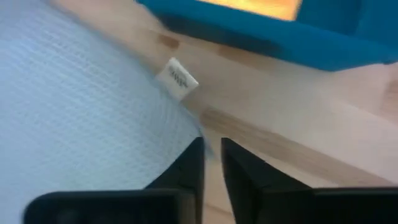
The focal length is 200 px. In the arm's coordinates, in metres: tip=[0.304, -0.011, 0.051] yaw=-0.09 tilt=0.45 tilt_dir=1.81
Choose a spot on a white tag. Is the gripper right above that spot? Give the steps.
White tag: at (177, 78)
Going straight down, the gripper lands at: (221, 138)
Error right in the image: about -0.040 m
Error up in the image: about 0.053 m
Image right, in the arm's axes = (cos(yaw), sin(yaw)) = (cos(-0.09), sin(-0.09)) = (0.996, -0.090)
Image up, in the arm's axes = (-sin(yaw), cos(yaw)) = (0.090, 0.996)
Move = error right * image right + error up * image up = -0.040 * (0.996, -0.090) + 0.053 * (0.090, 0.996) = (-0.035, 0.056) m
New position = tip + move = (0.304, -0.011) + (-0.035, 0.056) = (0.269, 0.045) m
Length of the move = sqrt((-0.035)^2 + 0.056^2) = 0.066 m
Lined up (within 0.02 m)? 0.066 >= 0.02, so no
